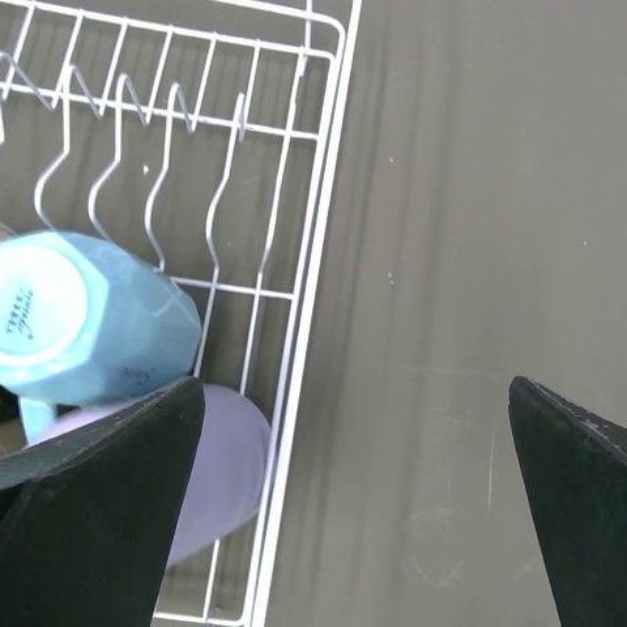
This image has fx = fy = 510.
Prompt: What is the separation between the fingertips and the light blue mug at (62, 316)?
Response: Approximately 12.7 cm.

